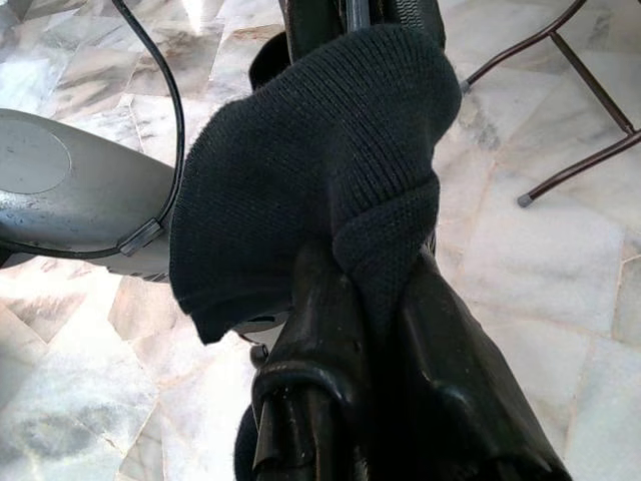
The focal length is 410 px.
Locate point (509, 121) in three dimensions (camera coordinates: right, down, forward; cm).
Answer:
(49.2, -30.8, 104.5)

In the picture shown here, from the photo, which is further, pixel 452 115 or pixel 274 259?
pixel 274 259

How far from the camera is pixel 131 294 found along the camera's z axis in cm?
101.5

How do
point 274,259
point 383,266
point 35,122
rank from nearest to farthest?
1. point 383,266
2. point 274,259
3. point 35,122

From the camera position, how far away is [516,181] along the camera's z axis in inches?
37.41

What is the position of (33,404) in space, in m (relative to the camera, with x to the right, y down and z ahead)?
(-0.656, 0.374, 0.920)

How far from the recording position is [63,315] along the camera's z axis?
1.024 meters

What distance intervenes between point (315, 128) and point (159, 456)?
92.3 centimetres

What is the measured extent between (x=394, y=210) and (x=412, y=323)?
18mm

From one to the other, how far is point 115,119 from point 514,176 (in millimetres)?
1248

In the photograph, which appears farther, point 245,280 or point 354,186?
point 245,280

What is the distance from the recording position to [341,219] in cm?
7.2

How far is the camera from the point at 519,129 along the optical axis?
1.026 meters

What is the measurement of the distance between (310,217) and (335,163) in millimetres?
20

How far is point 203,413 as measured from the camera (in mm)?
832

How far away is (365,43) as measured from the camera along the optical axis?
0.069 m

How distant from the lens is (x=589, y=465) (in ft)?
2.185

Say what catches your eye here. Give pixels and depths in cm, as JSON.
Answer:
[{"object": "fabric", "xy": [321, 170], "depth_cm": 8.0}]
